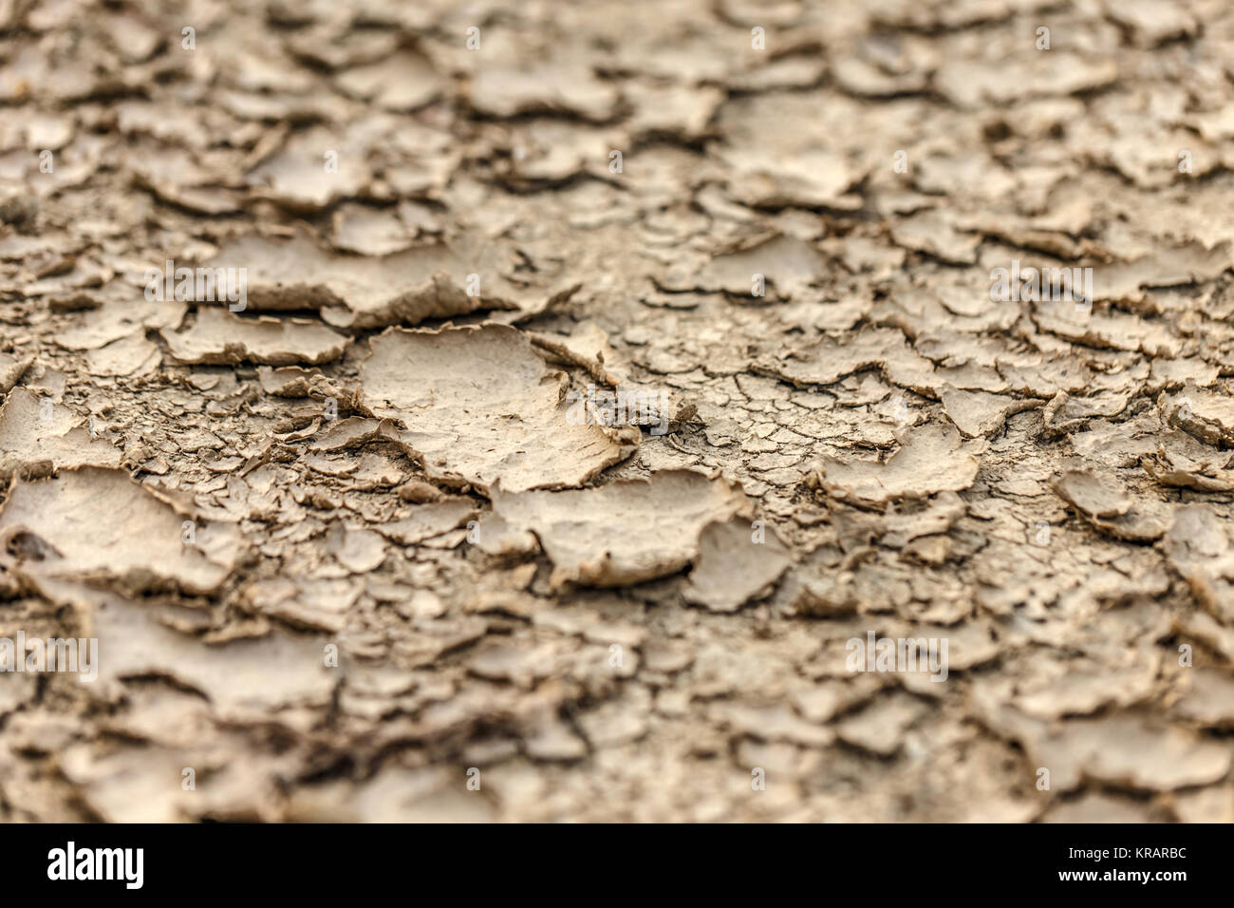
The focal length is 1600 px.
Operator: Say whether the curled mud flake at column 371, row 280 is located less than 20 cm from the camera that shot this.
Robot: no
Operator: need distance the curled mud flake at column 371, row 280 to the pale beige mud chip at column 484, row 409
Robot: 39 mm
